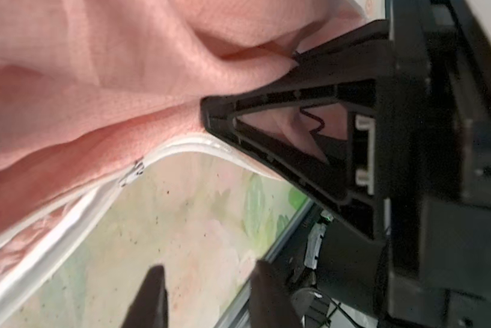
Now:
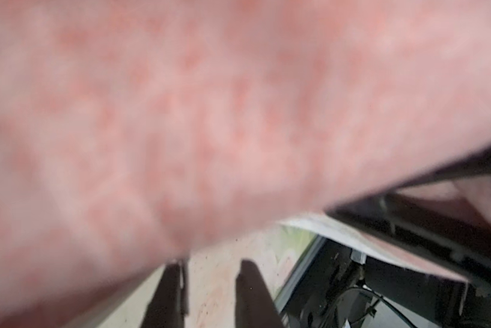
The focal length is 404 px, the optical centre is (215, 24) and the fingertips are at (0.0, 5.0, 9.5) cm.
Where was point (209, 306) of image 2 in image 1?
[182, 289]
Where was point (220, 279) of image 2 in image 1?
[190, 266]
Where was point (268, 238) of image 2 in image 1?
[231, 238]
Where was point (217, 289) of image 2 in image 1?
[188, 274]
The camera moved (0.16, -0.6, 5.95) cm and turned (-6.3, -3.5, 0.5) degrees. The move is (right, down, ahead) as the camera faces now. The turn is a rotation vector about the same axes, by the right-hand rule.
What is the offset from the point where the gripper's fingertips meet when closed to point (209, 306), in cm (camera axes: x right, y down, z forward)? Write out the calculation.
In image 1: (182, 289)
Lens distortion: small
With the camera's turn undone = (182, 289) rotated by (6.3, 3.5, -0.5) degrees = (210, 229)
Disparity in y = 229 − 306 = -77 px
Pixels from centre = 229 − 24 = 205 px
Depth = (focal length × move down − pixels from centre × move ahead) / disparity = (404 × (-0.6) − 205 × 5.95) / (-77) = (-242.4 − 1219.75) / (-77) = -1462.15 / (-77) = 19.0 cm
Right of the camera ≈ -0.3 cm
Down from the camera ≈ 12.4 cm
From the fingertips = (right, down, depth) − fingertips = (-0.3, 12.4, 19.0) − (0.0, 5.0, 9.5) = (-0.3, 7.4, 9.5) cm
If I closed now, would that point be between the fingertips? no
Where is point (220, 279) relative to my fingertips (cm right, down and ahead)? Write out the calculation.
In image 1: (190, 266)
Lens distortion: small
With the camera's turn undone = (190, 266) rotated by (6.3, 3.5, -0.5) degrees = (217, 209)
Disparity in y = 209 − 279 = -70 px
Pixels from centre = 209 − 24 = 185 px
Depth = (focal length × move down − pixels from centre × move ahead) / disparity = (404 × (-0.6) − 185 × 5.95) / (-70) = (-242.4 − 1100.75) / (-70) = -1343.15 / (-70) = 19.2 cm
Right of the camera ≈ 0.2 cm
Down from the camera ≈ 11.4 cm
From the fingertips = (right, down, depth) − fingertips = (0.2, 11.4, 19.2) − (0.0, 5.0, 9.5) = (0.2, 6.4, 9.7) cm
If I closed now, would that point be between the fingertips? no
